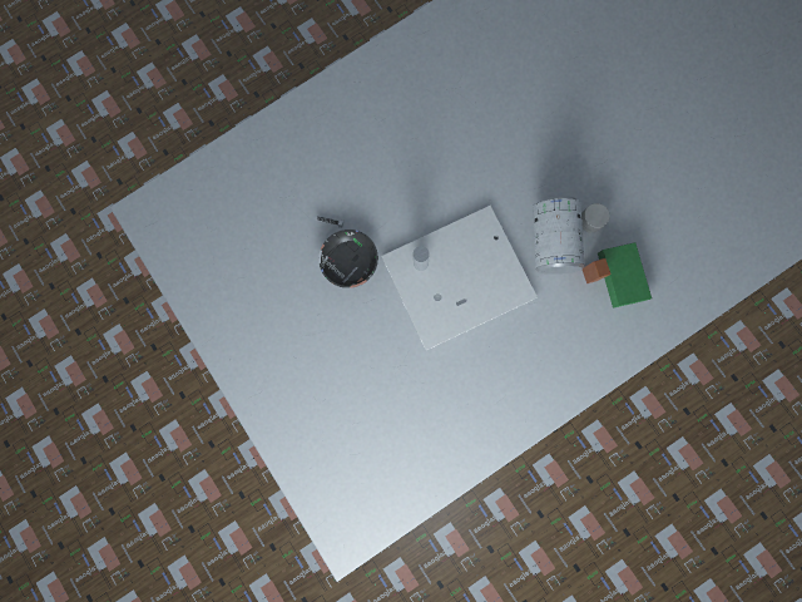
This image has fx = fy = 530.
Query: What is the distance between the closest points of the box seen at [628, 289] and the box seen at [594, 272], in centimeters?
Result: 1.1cm.
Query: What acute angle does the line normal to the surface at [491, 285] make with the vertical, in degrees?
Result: 0°.
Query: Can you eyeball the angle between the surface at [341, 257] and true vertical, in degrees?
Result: 90°.
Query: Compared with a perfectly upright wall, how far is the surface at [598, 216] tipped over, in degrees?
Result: 90°.
